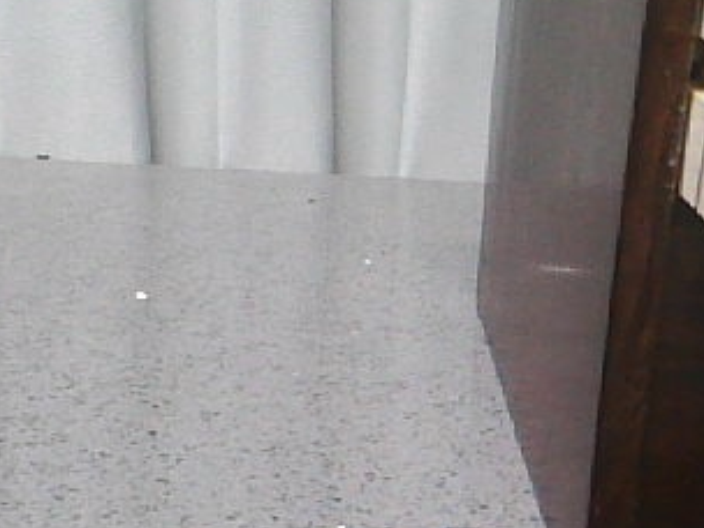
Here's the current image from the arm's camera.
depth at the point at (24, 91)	76.5 centimeters
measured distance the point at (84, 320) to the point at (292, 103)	30.9 centimeters
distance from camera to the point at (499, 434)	40.2 centimeters
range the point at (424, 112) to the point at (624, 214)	50.9 centimeters
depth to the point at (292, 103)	76.7 centimeters
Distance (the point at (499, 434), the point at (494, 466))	2.5 centimeters
